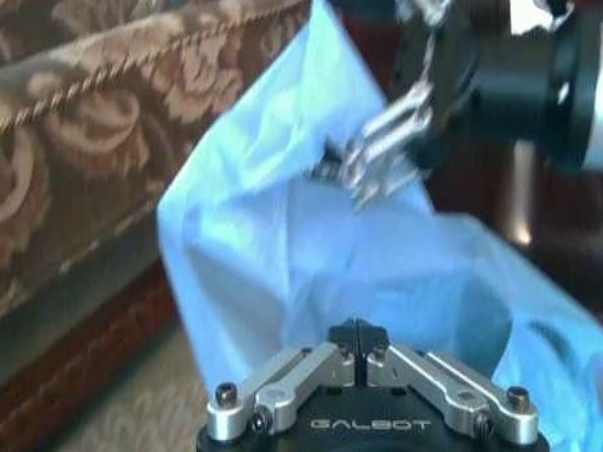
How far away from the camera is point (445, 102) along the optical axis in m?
0.247

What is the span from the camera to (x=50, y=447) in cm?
78.0

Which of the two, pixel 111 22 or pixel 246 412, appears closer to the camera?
pixel 246 412

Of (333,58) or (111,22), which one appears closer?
(333,58)

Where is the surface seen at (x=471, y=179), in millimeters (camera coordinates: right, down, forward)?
(286, -58, 708)

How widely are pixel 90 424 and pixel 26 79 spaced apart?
44.9cm

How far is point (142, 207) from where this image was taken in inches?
28.23

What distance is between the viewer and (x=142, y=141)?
0.719 meters

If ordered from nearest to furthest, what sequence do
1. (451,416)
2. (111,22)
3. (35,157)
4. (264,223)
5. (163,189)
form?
(451,416), (264,223), (35,157), (163,189), (111,22)

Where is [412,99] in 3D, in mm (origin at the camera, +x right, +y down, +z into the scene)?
(66, -56, 249)

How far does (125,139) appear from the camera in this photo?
0.699 metres

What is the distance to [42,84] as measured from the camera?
2.085ft

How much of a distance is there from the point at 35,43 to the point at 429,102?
1196mm

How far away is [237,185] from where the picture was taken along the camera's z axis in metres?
0.271

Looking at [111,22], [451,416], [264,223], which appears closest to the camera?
[451,416]

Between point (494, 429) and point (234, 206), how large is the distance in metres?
0.185

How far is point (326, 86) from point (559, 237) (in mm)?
542

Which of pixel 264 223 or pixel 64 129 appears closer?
pixel 264 223

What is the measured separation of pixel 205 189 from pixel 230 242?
0.096 feet

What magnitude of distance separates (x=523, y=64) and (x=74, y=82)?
0.634m

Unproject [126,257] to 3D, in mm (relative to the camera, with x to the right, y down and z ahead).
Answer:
(-304, 40, 791)

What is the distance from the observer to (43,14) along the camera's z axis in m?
1.163

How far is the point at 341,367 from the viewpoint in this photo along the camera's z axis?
0.527ft
